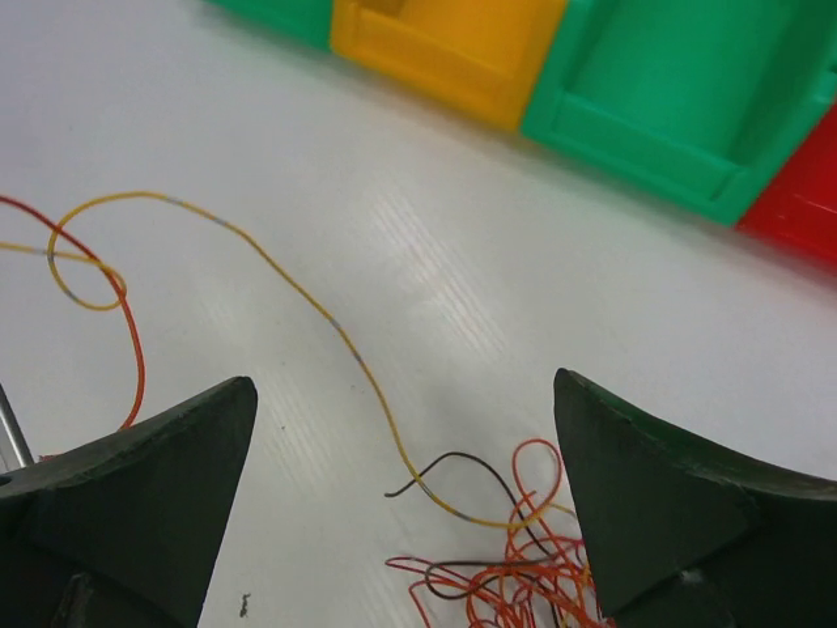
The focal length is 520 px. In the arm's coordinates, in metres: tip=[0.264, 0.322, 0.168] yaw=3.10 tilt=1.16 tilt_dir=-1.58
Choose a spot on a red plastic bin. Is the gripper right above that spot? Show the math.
Red plastic bin: pixel (794, 212)
Going straight down, the gripper lands at: (434, 423)
Gap right in the image ≈ 0.179 m
Gap up in the image ≈ 0.092 m
Image right, in the arm's axes = (cos(yaw), sin(yaw)) = (cos(3.10), sin(3.10)) = (-0.999, 0.042)
Image up, in the arm's axes = (-sin(yaw), cos(yaw)) = (-0.042, -0.999)
Move = gap right × image right + gap up × image up = 0.179 × (-0.999, 0.042) + 0.092 × (-0.042, -0.999) = (-0.183, -0.084) m
Target = tip + move = (0.264, 0.322) + (-0.183, -0.084) = (0.081, 0.238) m
Length of the move = √((-0.183)² + (-0.084)²) = 0.201 m
Lined up (within 0.02 m)? 0.201 ≥ 0.02, so no
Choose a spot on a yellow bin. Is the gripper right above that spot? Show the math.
Yellow bin: pixel (489, 75)
Going straight down, the gripper lands at: (434, 423)
Gap right in the image ≈ 0.037 m
Gap up in the image ≈ 0.176 m
Image right, in the arm's axes = (cos(yaw), sin(yaw)) = (cos(3.10), sin(3.10)) = (-0.999, 0.042)
Image up, in the arm's axes = (-sin(yaw), cos(yaw)) = (-0.042, -0.999)
Move = gap right × image right + gap up × image up = 0.037 × (-0.999, 0.042) + 0.176 × (-0.042, -0.999) = (-0.044, -0.174) m
Target = tip + move = (0.264, 0.322) + (-0.044, -0.174) = (0.220, 0.148) m
Length of the move = √((-0.044)² + (-0.174)²) = 0.179 m
Lined up (within 0.02 m)? 0.179 ≥ 0.02, so no
